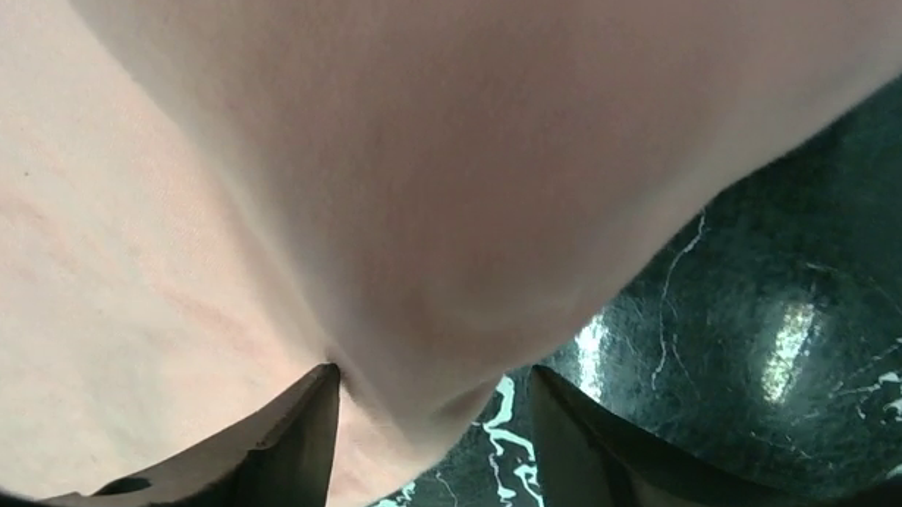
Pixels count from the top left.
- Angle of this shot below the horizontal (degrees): 51°
